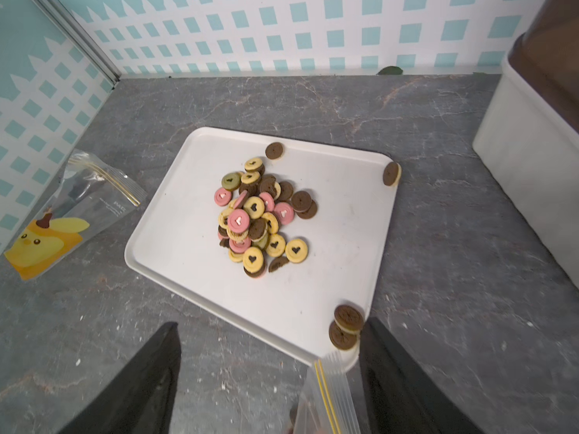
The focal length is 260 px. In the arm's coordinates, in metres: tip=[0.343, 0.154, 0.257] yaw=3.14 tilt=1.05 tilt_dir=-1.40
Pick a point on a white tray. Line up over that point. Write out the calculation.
White tray: pixel (281, 306)
Spot straight below the gripper: (329, 361)
Gap right in the image ~ -0.053 m
Gap up in the image ~ 0.056 m
Image right, in the arm's axes = (cos(yaw), sin(yaw)) = (cos(3.14), sin(3.14)) = (-1.000, 0.002)
Image up, in the arm's axes = (-sin(yaw), cos(yaw)) = (-0.002, -1.000)
Move = gap right * image right + gap up * image up = -0.053 * (-1.000, 0.002) + 0.056 * (-0.002, -1.000) = (0.053, -0.056) m
Target = tip + move = (0.343, 0.154) + (0.053, -0.056) = (0.396, 0.098) m
Distance to move = sqrt(0.053**2 + (-0.056)**2) = 0.077 m
Lined up already (within 0.02 m)? 0.077 >= 0.02, so no
